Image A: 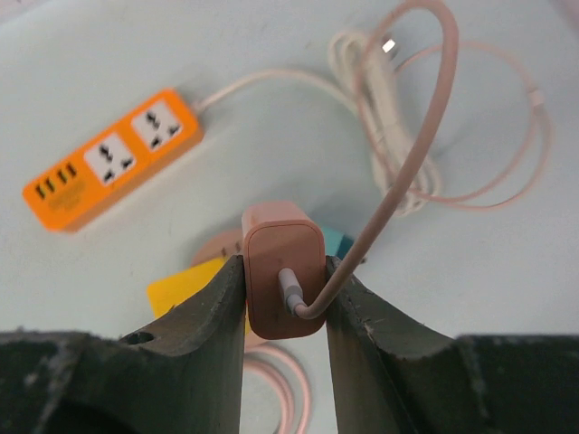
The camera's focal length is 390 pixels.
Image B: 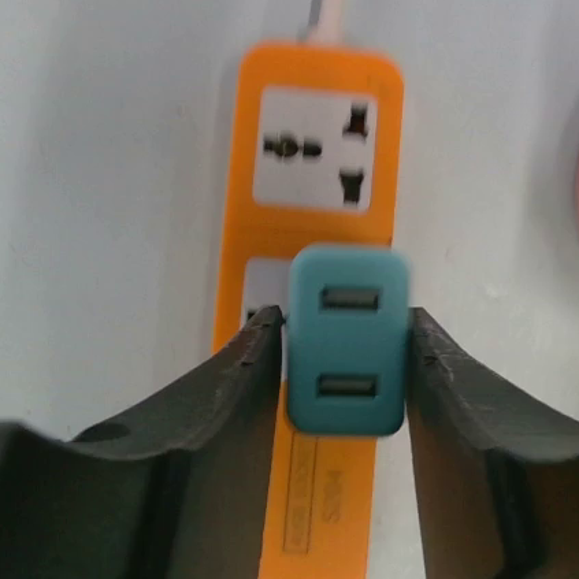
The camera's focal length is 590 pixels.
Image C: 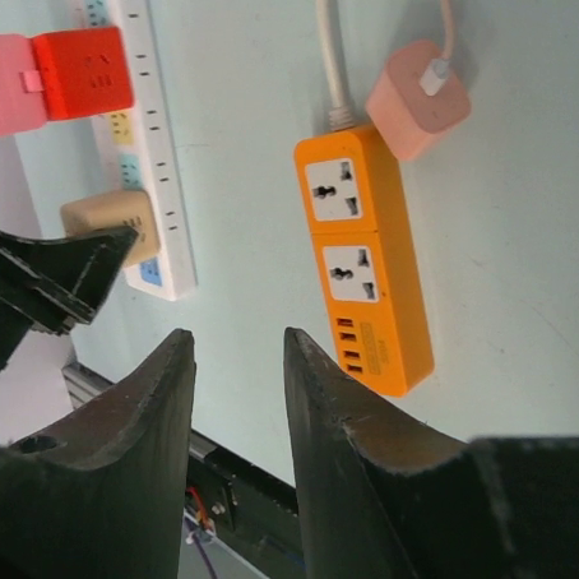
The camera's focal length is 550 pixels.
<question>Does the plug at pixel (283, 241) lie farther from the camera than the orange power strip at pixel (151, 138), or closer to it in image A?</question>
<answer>Closer</answer>
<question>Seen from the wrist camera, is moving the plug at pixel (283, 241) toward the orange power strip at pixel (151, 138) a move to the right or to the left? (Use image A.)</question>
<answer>Left</answer>
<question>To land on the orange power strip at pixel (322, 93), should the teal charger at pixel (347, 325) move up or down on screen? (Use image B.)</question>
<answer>Up</answer>
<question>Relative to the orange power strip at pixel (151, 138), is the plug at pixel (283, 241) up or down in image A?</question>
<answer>Down</answer>
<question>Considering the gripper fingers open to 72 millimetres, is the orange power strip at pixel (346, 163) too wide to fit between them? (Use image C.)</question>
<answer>No</answer>
